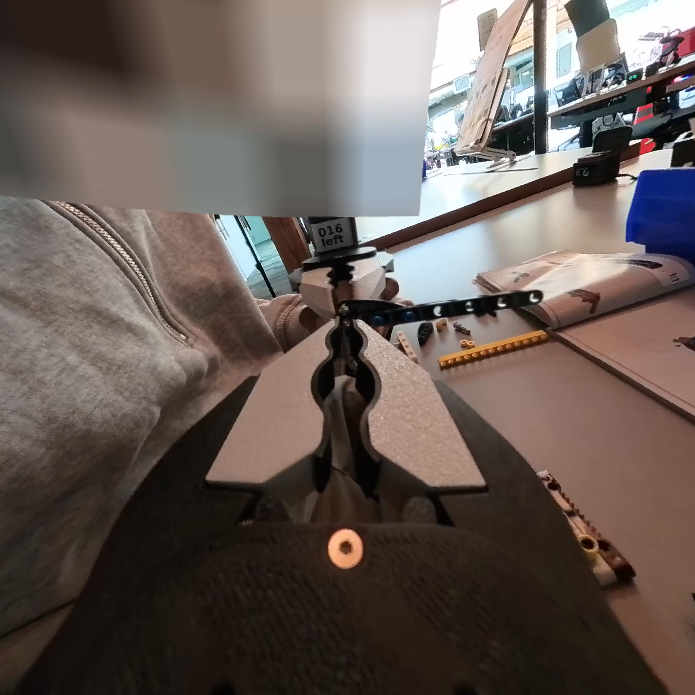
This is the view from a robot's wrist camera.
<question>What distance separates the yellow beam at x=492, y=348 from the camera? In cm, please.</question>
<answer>28.7 cm.</answer>
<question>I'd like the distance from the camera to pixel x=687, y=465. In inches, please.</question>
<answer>6.3 in.</answer>
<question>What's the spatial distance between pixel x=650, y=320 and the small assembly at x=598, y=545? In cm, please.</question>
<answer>22.2 cm.</answer>
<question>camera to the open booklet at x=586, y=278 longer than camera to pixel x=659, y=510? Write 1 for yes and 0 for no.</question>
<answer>1</answer>
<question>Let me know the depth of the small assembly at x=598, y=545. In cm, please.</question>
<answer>13.3 cm.</answer>
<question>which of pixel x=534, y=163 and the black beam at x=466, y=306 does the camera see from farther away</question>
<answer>Pixel x=534, y=163.</answer>
